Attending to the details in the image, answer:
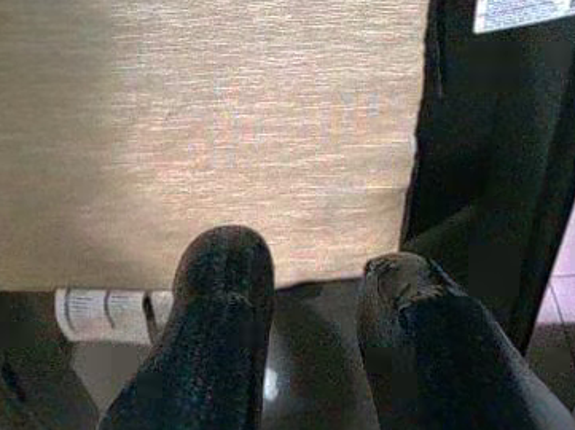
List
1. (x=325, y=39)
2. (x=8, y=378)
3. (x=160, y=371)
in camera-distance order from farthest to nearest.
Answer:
(x=8, y=378), (x=325, y=39), (x=160, y=371)

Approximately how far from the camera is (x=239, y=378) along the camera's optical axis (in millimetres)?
65

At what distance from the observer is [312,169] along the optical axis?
37.2 cm

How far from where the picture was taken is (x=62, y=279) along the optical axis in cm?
44.7

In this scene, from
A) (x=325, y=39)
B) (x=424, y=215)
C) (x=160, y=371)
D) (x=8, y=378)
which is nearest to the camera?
(x=160, y=371)

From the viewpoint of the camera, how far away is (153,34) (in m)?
0.314

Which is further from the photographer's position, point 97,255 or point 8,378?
point 8,378

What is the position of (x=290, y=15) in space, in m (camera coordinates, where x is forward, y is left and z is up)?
(0.308, -0.001, 0.096)

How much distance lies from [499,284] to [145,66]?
0.982ft

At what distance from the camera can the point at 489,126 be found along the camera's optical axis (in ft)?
1.203

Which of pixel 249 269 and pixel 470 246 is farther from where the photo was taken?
pixel 470 246

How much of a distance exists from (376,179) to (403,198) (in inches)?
0.93

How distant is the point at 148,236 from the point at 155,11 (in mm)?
157

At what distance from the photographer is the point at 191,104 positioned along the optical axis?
34.1cm

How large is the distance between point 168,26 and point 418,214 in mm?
194

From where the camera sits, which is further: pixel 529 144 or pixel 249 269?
pixel 529 144

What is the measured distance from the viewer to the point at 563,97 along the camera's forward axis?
0.360m

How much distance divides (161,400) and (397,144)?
0.314 metres

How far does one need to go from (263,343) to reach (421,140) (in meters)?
0.308

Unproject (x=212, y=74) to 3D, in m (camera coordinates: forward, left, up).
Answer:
(0.328, 0.039, 0.073)

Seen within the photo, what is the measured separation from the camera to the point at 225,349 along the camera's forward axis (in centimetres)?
6.7

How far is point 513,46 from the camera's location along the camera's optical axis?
0.331 m

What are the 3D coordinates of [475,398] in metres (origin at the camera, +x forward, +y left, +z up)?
(0.064, -0.019, -0.018)
